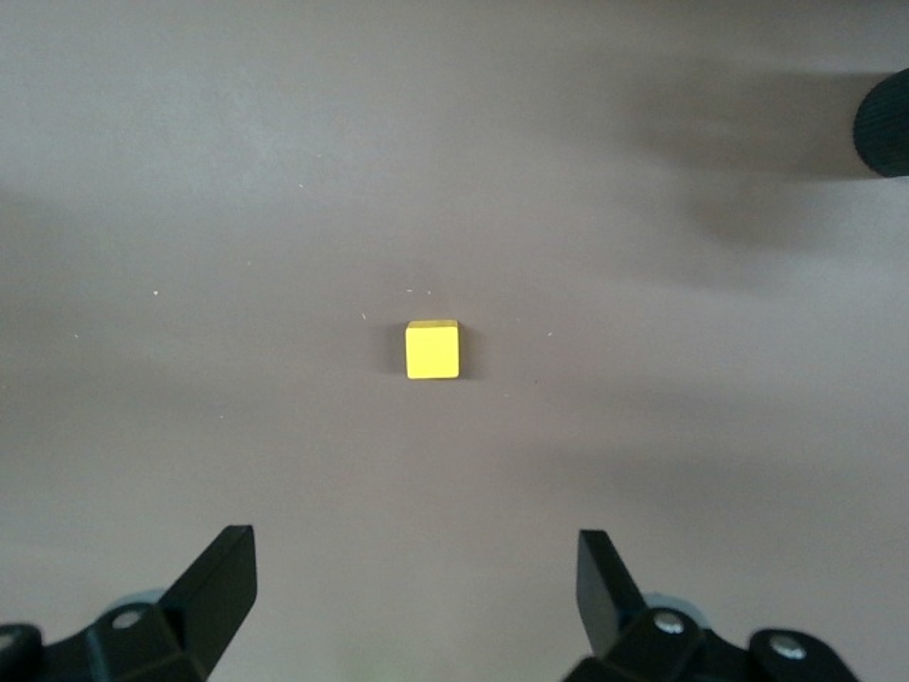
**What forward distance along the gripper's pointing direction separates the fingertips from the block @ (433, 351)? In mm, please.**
358 millimetres

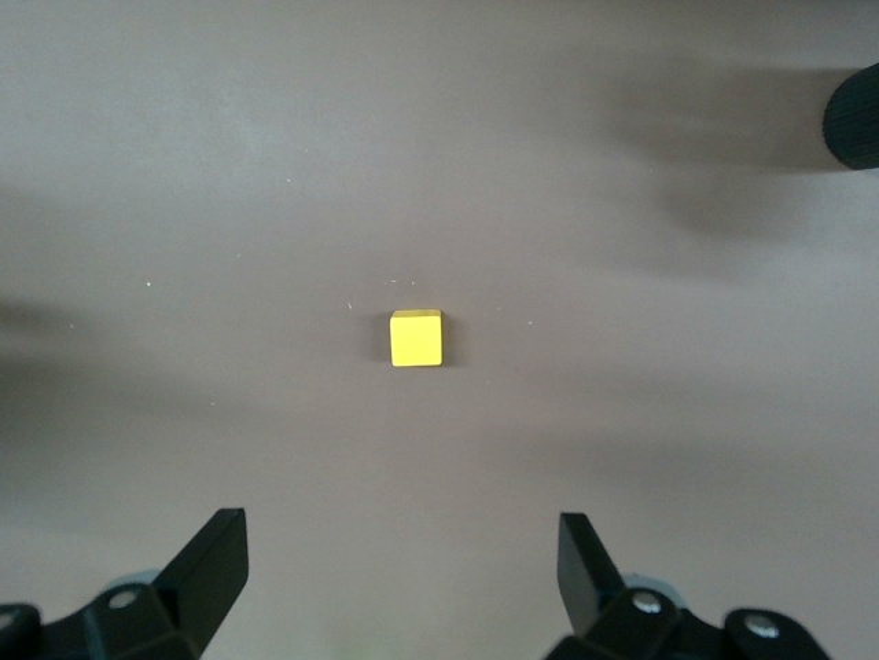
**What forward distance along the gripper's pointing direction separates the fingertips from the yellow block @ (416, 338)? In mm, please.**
358 millimetres

